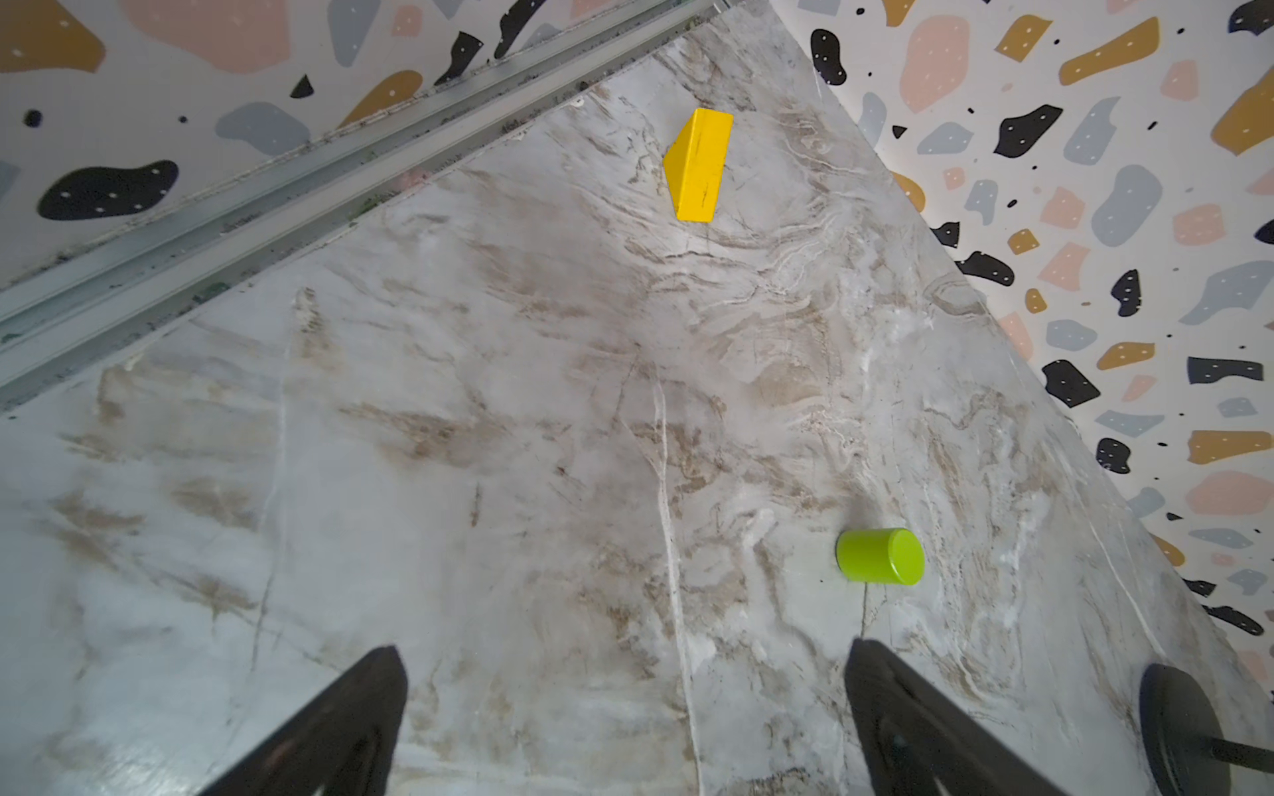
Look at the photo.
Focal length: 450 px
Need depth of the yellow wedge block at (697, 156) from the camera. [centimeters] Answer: Its depth is about 27.5 centimeters.
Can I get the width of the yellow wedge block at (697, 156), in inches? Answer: Looks like 1.5 inches.
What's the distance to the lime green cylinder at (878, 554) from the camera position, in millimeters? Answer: 260 millimeters or so.
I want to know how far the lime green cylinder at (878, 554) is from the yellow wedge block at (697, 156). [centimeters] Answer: It's about 24.7 centimeters.
